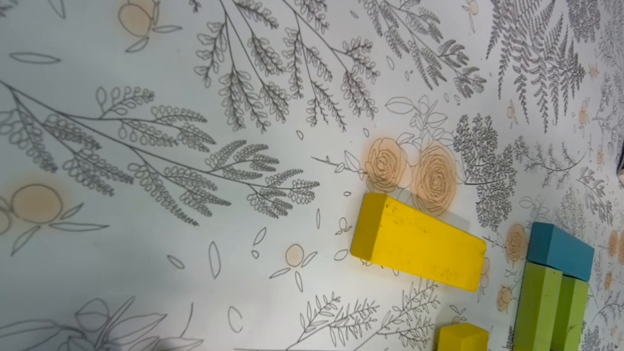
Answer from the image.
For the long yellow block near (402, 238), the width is 2.8 cm.
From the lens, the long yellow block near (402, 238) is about 15.5 cm away.
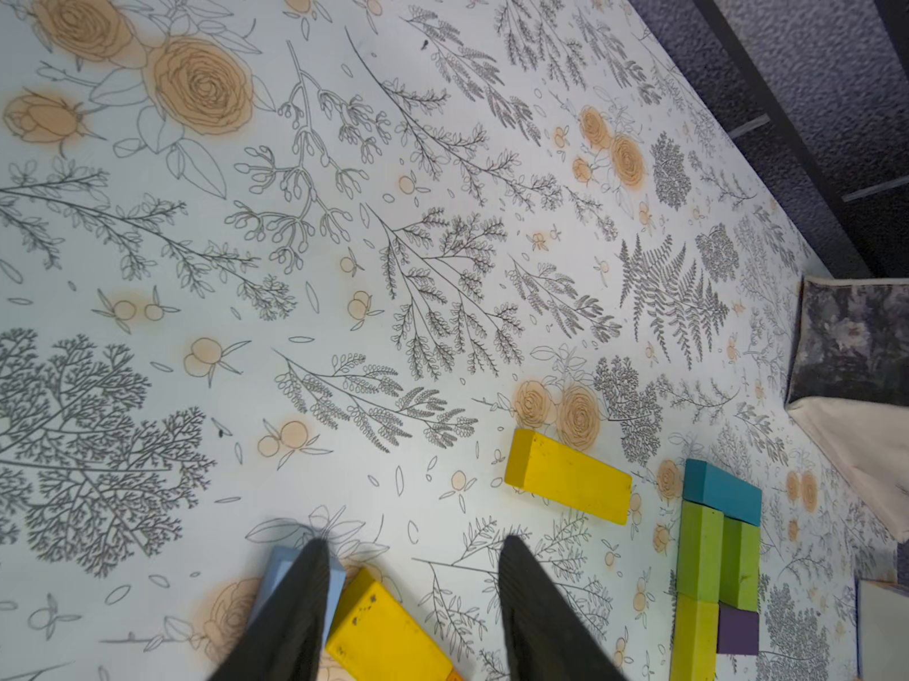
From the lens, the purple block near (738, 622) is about 28.7 cm away.
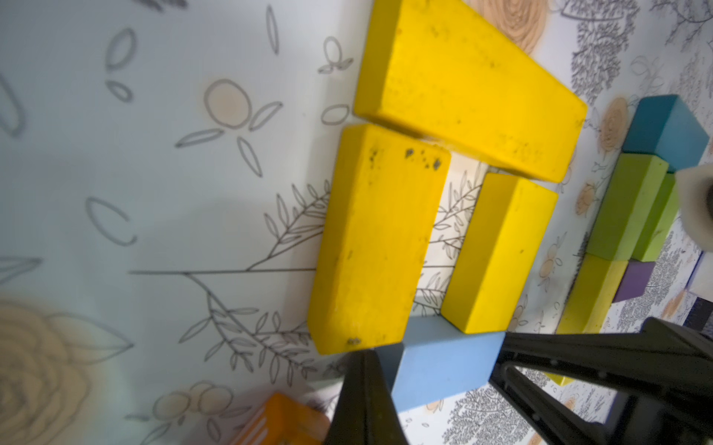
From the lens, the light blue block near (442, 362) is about 9.7 cm away.
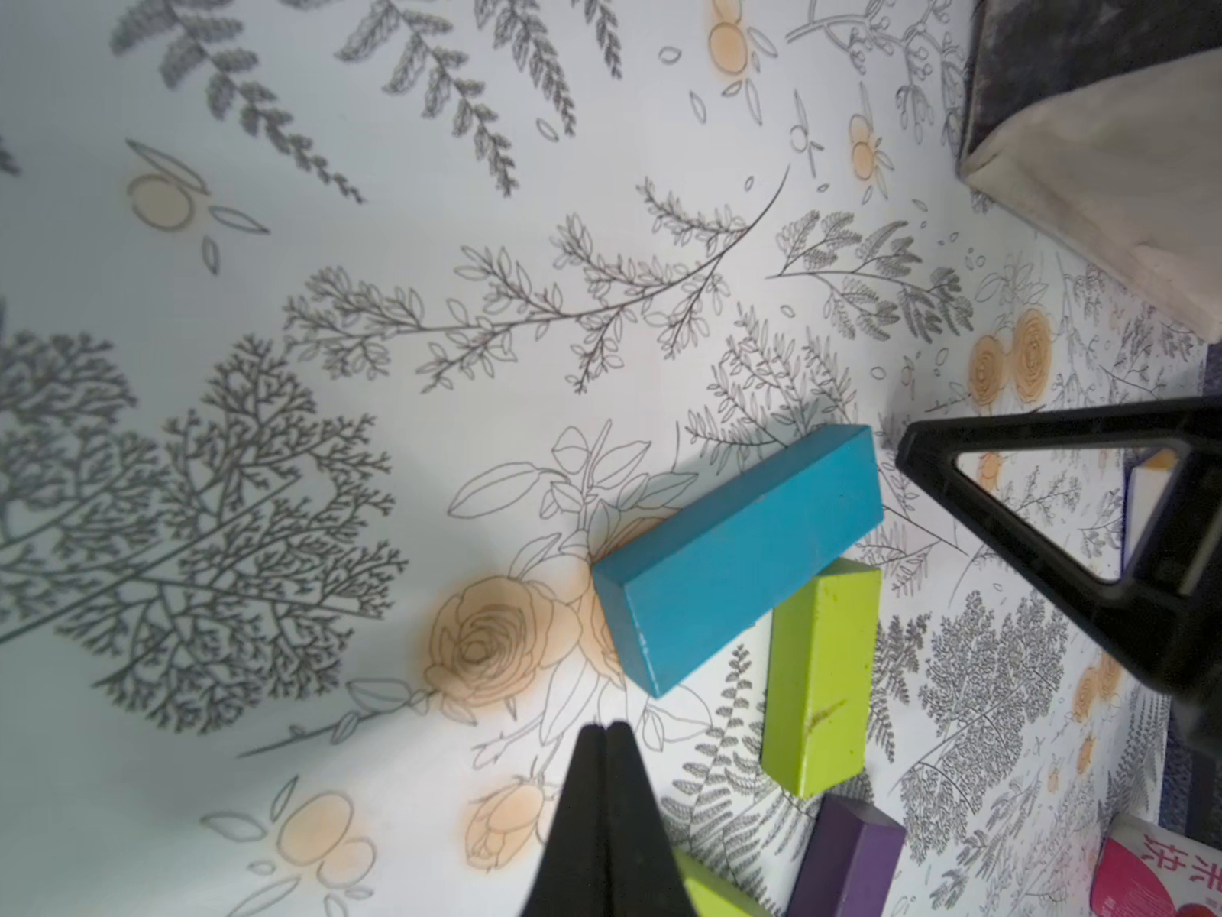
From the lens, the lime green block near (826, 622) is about 14.2 cm away.
